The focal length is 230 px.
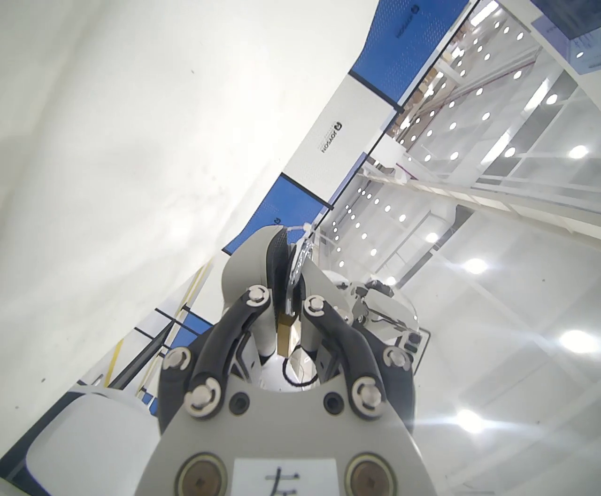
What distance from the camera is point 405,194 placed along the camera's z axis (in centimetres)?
1152.7

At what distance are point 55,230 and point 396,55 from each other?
11.593 feet

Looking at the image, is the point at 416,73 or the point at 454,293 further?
the point at 454,293

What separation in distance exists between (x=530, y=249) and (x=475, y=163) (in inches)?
166.19

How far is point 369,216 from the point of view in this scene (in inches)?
513.34

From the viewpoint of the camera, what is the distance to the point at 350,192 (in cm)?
1287.0

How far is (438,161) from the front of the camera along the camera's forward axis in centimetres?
1028.8

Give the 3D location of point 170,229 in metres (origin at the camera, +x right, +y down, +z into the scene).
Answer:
(-0.113, -0.018, 0.205)

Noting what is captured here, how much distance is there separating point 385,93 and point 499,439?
7.81 metres

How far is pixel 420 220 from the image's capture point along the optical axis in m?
10.24

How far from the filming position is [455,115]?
410.89 inches

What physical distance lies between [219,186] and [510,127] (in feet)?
38.29

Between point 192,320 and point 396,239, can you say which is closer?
point 192,320

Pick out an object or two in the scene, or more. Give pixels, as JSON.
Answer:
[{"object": "silver shackle", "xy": [296, 265]}]

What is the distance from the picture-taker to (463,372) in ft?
20.03

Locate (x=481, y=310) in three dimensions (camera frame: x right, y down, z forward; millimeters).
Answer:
(5662, 1840, 6467)

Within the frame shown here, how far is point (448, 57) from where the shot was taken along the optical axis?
32.600 ft

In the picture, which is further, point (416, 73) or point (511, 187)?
point (511, 187)
